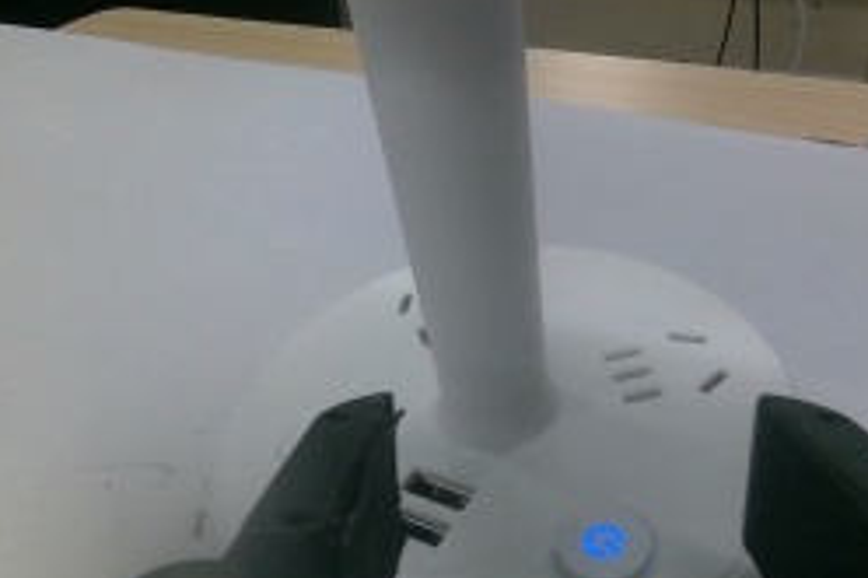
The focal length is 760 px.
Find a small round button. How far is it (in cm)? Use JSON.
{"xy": [603, 551], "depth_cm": 12.0}
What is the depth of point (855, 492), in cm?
7.6
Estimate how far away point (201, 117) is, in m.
0.342
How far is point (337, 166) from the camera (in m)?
0.292
